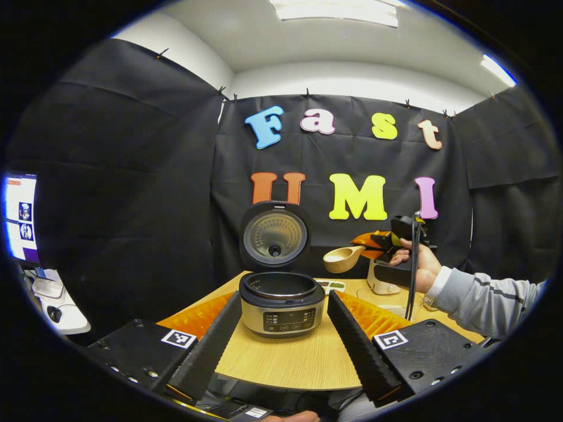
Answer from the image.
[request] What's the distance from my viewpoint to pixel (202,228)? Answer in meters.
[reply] 0.98
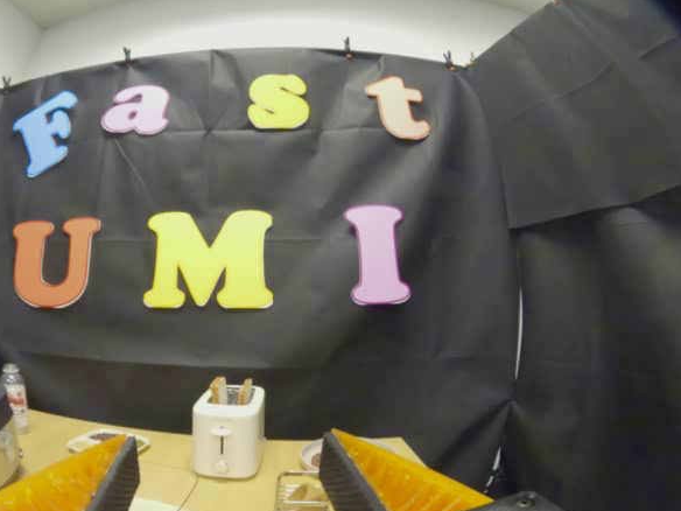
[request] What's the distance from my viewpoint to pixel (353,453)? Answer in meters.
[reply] 0.13
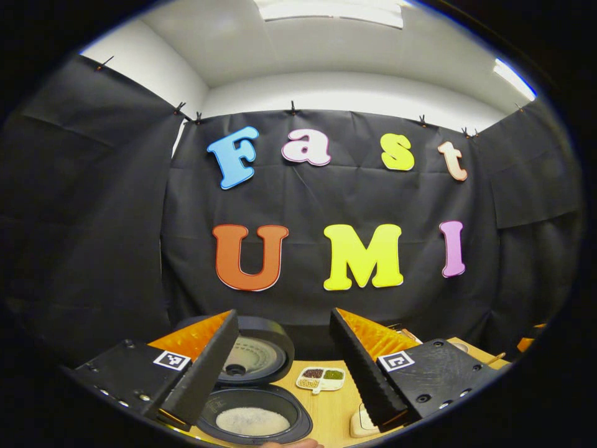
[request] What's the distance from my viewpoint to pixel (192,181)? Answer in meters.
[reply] 0.79
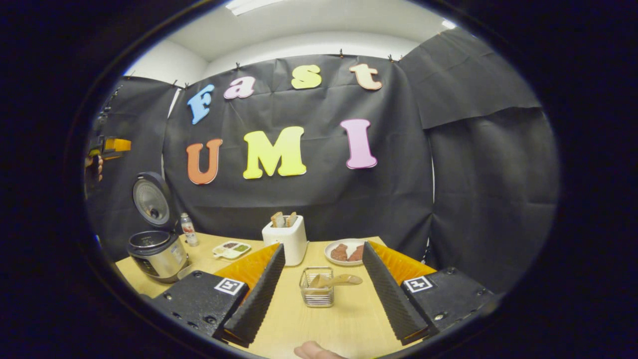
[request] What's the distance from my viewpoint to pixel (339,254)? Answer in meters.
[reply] 0.57
